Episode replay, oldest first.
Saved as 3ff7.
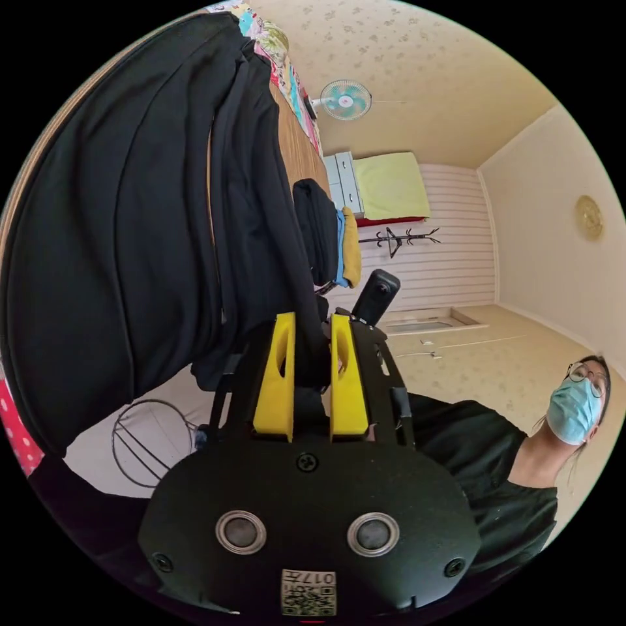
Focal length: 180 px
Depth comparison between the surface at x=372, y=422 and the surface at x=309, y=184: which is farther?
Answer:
the surface at x=309, y=184
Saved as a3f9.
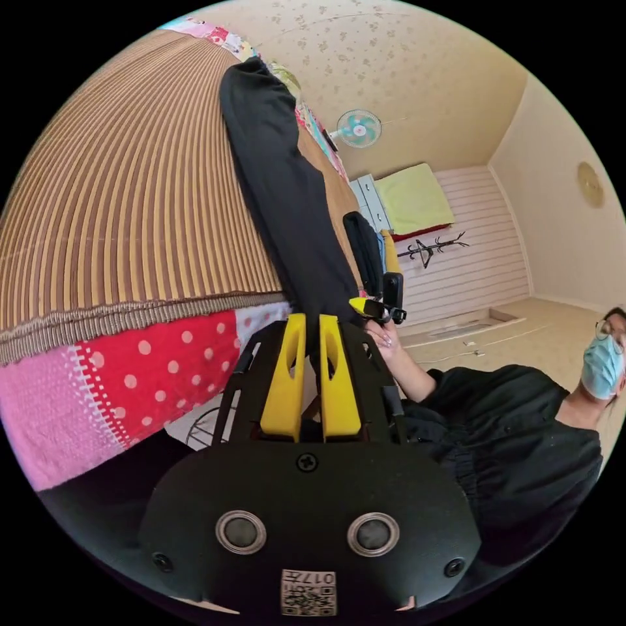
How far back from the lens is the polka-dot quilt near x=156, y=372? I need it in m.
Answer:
0.09 m
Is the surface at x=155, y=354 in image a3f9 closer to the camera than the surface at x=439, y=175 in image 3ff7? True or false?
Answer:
true
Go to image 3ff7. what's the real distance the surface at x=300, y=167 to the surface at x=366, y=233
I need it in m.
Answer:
2.17 m
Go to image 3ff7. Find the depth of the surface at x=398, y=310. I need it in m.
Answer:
2.91 m
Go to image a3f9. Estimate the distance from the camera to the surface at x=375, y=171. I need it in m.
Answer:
2.11 m
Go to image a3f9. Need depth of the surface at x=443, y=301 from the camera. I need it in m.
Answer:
2.60 m
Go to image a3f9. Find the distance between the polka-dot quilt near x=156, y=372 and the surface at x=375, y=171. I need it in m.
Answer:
3.17 m
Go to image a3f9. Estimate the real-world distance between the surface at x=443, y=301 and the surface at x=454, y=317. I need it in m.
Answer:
0.36 m
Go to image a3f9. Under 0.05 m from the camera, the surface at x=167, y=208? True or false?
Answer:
false
